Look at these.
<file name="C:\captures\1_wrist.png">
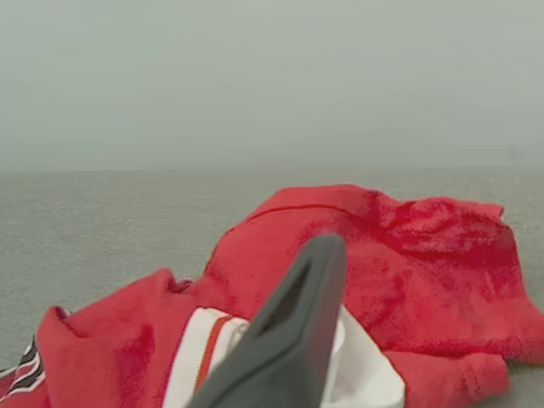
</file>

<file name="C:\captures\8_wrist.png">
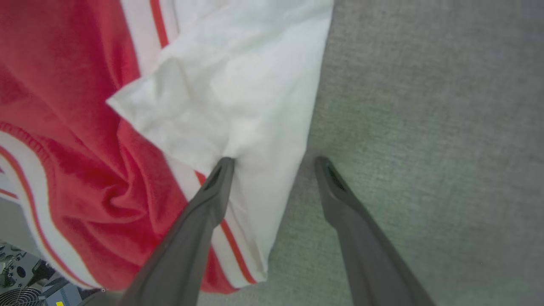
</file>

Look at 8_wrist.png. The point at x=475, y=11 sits 7.0 cm from the camera.
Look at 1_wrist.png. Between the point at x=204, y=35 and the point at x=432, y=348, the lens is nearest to the point at x=432, y=348.
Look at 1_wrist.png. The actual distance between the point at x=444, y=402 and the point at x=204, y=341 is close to 9.2 cm.
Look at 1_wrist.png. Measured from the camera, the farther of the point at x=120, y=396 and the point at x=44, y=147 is the point at x=44, y=147.
